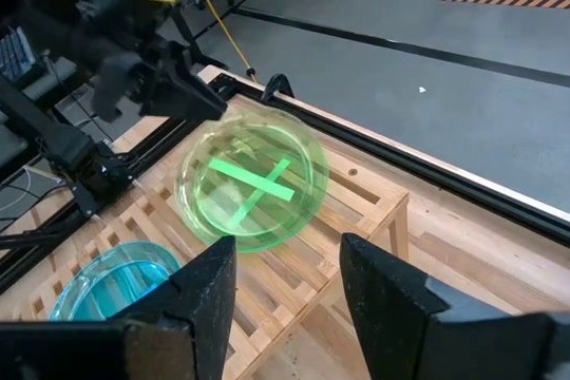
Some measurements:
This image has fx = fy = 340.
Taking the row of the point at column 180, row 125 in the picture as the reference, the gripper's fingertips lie below it.
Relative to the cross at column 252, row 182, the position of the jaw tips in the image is lower.
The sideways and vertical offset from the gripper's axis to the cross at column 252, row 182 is 1 centimeter left and 7 centimeters down.
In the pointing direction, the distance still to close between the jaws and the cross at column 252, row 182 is 27 centimeters.
